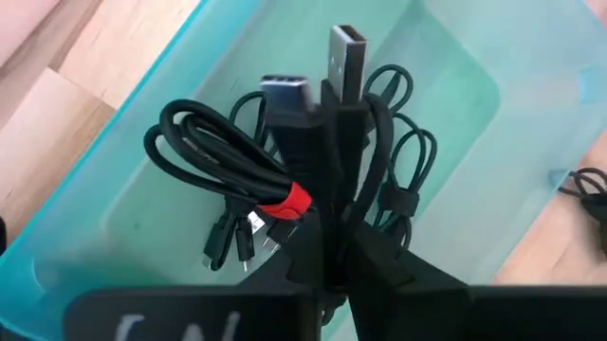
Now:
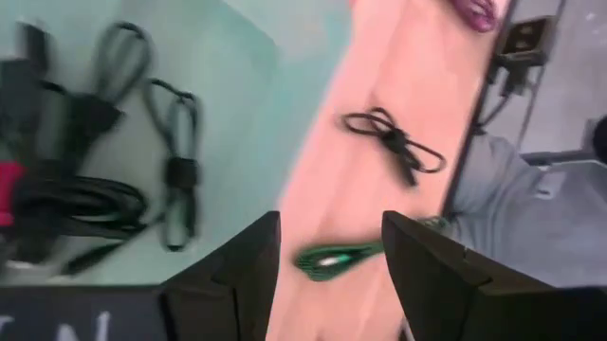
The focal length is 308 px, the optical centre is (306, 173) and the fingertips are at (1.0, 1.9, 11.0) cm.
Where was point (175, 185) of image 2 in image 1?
[389, 208]
